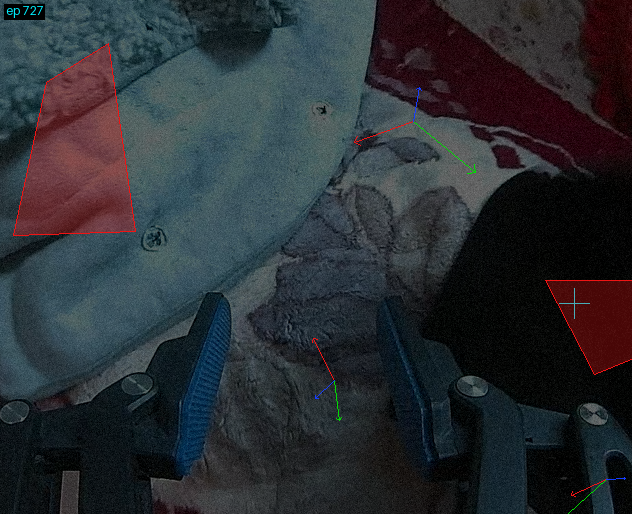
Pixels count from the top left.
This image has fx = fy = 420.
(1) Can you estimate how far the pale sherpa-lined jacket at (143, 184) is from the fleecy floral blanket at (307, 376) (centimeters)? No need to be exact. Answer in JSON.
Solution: {"estimate_cm": 11}
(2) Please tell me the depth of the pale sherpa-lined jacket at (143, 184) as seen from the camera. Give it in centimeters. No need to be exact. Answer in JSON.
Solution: {"estimate_cm": 17}
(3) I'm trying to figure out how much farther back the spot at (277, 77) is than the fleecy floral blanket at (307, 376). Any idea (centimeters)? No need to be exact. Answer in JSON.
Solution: {"estimate_cm": 5}
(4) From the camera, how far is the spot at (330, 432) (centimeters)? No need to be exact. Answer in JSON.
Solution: {"estimate_cm": 17}
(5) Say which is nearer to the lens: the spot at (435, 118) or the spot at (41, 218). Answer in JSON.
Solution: {"estimate": "spot at (41, 218)"}
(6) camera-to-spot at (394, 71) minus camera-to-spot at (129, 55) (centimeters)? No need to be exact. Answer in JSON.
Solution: {"estimate_cm": 16}
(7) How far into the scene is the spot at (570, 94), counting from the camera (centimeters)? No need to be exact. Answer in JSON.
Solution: {"estimate_cm": 39}
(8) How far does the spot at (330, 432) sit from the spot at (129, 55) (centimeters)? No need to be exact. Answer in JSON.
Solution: {"estimate_cm": 18}
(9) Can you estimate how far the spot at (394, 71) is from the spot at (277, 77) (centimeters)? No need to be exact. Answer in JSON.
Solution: {"estimate_cm": 12}
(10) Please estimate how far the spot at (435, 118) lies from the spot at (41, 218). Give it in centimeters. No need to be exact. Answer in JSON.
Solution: {"estimate_cm": 25}
